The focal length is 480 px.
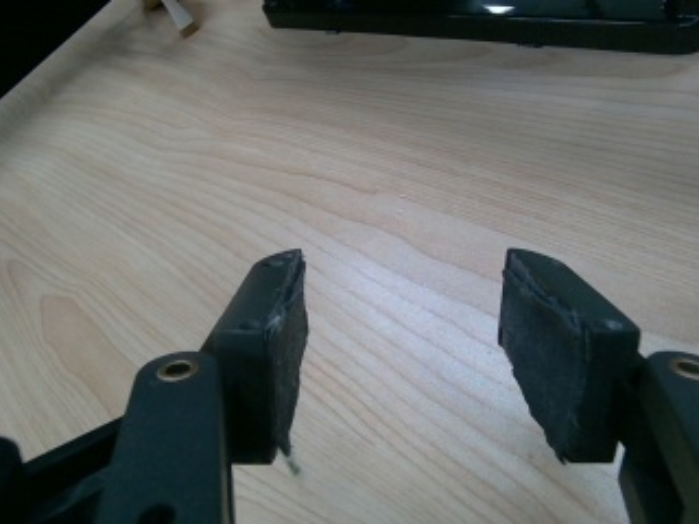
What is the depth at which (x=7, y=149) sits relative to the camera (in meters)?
0.403

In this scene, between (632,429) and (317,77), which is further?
(317,77)

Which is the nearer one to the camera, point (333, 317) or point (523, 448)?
point (523, 448)

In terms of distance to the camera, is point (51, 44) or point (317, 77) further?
point (51, 44)

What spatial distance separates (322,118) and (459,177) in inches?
3.67

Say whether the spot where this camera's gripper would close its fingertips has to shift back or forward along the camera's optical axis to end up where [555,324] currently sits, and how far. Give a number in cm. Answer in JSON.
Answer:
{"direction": "back", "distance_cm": 3.6}

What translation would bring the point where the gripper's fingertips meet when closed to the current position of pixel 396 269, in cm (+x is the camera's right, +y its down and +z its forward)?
(0.5, -0.4, 6.9)

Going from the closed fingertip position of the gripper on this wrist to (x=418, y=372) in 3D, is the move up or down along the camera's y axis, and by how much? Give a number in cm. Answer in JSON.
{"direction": "down", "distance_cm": 3.0}

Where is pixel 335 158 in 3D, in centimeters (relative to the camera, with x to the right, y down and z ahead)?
(-0.7, -5.0, 23.1)

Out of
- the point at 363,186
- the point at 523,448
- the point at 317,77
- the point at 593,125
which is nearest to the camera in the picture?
the point at 523,448

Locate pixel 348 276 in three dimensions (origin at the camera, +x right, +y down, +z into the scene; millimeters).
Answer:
(0, 6, 189)

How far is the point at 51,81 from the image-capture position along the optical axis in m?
0.454

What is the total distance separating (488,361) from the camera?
148mm

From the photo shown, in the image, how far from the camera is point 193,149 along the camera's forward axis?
11.29 inches

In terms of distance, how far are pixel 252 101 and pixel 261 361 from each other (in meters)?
0.249

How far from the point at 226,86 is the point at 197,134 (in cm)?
4.3

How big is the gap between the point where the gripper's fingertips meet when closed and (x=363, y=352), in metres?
0.062

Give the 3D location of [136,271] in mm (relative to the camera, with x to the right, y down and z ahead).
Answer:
(-108, 5, 244)

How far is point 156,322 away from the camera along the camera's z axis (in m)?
0.219

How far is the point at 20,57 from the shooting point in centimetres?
53.2

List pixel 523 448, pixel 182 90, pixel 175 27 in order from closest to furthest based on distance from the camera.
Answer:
pixel 523 448, pixel 182 90, pixel 175 27

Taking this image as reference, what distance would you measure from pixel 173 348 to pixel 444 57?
0.190 m

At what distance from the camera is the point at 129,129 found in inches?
13.13

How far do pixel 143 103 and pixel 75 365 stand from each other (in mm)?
206

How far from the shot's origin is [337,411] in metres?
0.160

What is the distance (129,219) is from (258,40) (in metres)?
0.155

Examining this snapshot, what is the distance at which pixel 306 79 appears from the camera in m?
0.279
